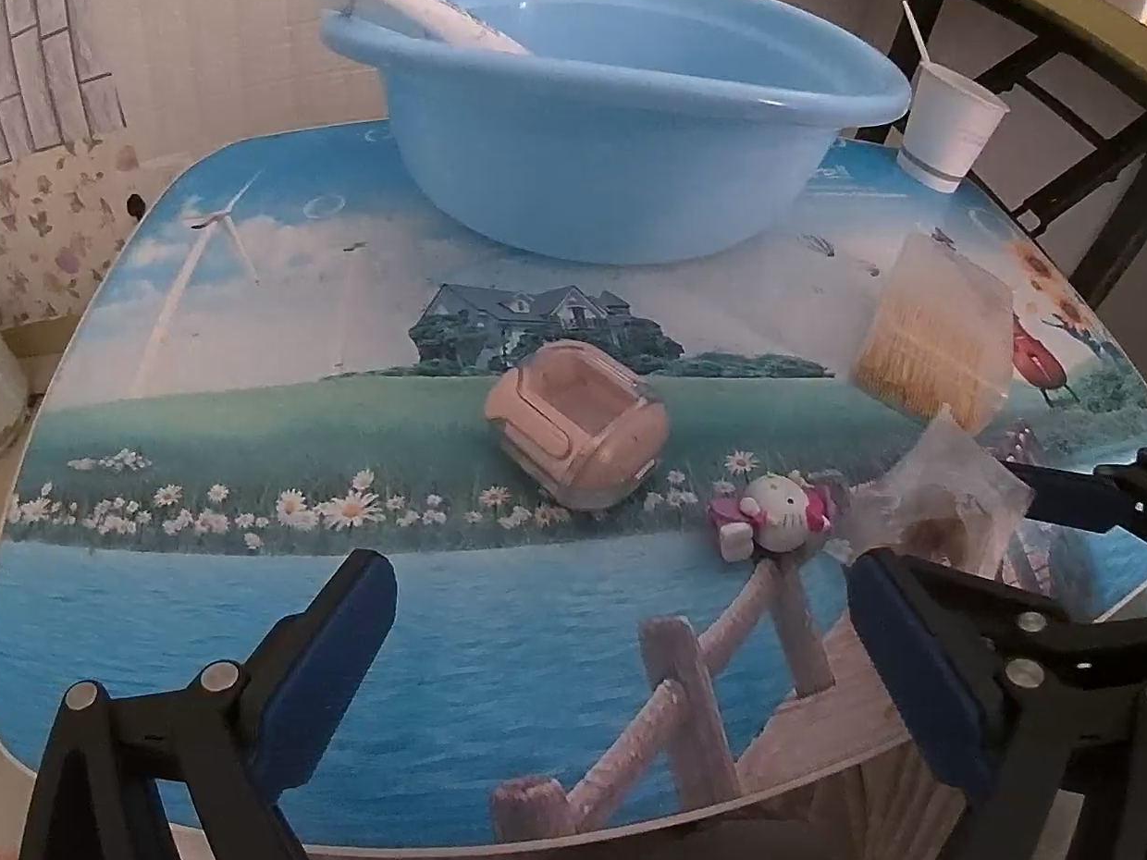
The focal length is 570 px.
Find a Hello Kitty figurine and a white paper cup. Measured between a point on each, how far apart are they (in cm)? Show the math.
Hello Kitty figurine: at (775, 514), depth ≈ 14.3 cm
White paper cup: at (955, 113), depth ≈ 30.9 cm
Offset across the image ≈ 29.3 cm
Depth offset = 30.9 − 14.3 = 16.6 cm
Straight-line distance = √(offset across the image² + depth offset²) = √(29.3² + 16.6²) = 33.7 cm
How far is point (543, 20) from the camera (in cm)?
29.0
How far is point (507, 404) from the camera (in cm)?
14.9
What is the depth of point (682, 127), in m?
0.150
